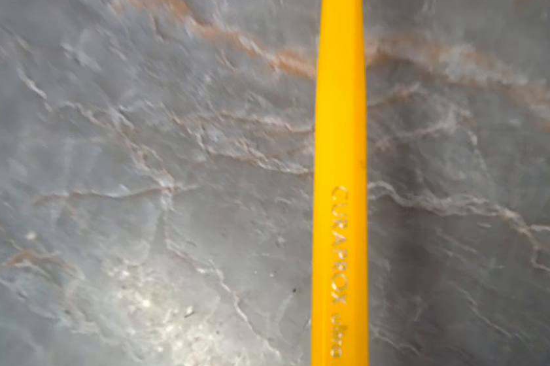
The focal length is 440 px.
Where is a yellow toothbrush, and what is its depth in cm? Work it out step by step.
Pixel: (341, 223)
Edges: (313, 219), (367, 219)
Apparent span = 367 - 313 = 54 px
Physical span ≈ 1.1 cm
Distance from the camera = focal length × physical span / apparent span = 440 × 1.1 / 54 = 9.0 cm
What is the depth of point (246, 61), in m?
0.132
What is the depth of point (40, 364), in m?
0.137
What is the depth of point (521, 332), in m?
0.118
